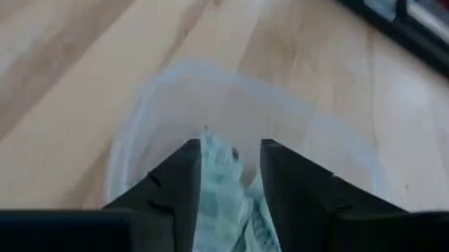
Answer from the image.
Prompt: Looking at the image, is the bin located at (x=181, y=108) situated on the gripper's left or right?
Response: left

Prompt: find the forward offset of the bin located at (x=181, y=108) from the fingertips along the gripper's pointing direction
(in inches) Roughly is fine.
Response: 3

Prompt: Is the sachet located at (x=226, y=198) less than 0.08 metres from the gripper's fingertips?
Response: yes

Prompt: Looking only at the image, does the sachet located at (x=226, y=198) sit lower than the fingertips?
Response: yes

